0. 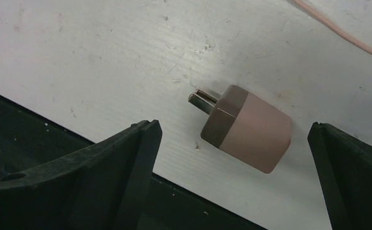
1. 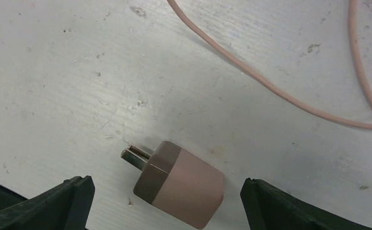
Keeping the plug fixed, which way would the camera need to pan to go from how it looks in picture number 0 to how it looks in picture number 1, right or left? right
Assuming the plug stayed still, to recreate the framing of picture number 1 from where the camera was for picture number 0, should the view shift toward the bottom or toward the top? toward the top
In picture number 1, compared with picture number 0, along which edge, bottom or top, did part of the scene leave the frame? bottom
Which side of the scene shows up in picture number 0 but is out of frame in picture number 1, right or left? left
